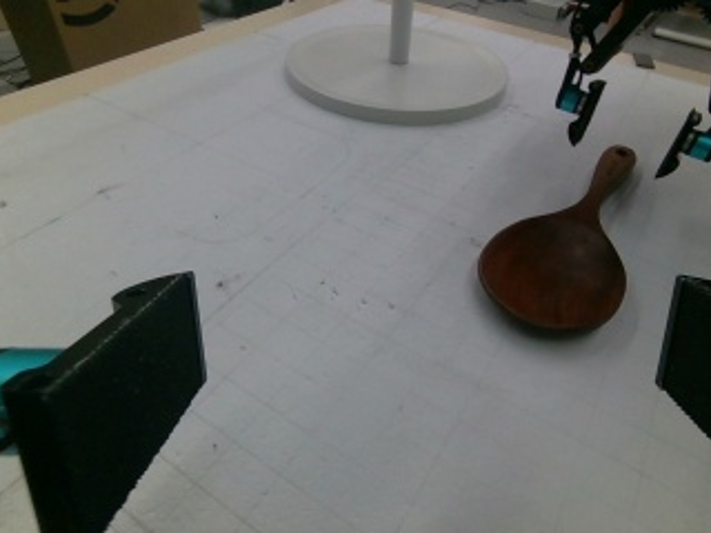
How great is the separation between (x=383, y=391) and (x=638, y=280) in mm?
169

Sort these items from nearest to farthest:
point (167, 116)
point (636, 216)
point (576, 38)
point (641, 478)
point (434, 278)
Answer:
point (641, 478) < point (434, 278) < point (576, 38) < point (636, 216) < point (167, 116)

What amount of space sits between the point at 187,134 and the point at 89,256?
13.7 centimetres

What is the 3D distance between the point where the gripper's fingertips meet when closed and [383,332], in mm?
123

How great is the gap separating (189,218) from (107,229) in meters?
0.044

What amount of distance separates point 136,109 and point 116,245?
0.167 metres

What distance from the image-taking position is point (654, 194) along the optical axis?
1.106 feet

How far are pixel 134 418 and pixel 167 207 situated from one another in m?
0.248

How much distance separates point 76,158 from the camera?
0.334 meters

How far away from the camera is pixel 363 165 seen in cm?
34.4

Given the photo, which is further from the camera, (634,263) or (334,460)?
(634,263)

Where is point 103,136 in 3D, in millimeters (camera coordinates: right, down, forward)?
(-181, -94, 357)

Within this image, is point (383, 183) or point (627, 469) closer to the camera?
point (627, 469)

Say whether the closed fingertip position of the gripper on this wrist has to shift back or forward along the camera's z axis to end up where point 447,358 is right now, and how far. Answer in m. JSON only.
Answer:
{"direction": "forward", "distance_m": 0.110}

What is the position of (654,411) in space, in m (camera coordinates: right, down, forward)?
(0.133, 0.065, 0.205)

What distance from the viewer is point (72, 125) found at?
1.204 ft

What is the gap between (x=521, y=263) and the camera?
257 millimetres

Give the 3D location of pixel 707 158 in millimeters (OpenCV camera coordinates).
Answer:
(206, -63, 269)

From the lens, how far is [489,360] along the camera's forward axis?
0.223 meters

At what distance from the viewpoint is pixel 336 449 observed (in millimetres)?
189

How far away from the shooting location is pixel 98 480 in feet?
0.212

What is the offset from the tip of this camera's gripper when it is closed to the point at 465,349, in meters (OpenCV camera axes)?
(0.037, 0.032, 0.114)

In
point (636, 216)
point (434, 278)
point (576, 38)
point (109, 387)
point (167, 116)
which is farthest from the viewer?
point (167, 116)

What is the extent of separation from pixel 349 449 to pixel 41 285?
177 mm

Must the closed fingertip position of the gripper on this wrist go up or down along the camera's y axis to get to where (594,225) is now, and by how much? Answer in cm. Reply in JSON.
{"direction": "up", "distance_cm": 3.2}

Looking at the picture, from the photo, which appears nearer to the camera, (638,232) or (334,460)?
(334,460)

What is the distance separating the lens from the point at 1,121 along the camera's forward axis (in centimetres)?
36.8
